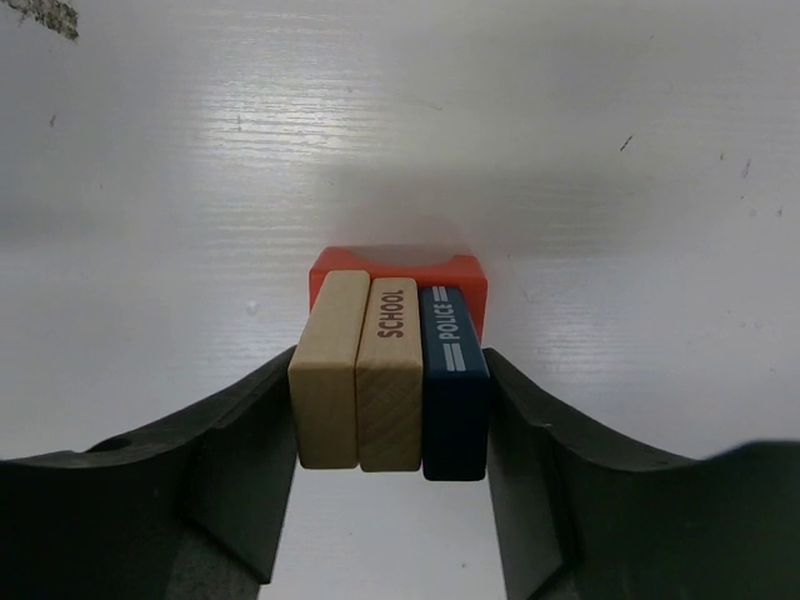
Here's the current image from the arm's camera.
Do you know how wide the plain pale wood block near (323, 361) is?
1.4 cm
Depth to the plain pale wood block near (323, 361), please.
10.7 cm
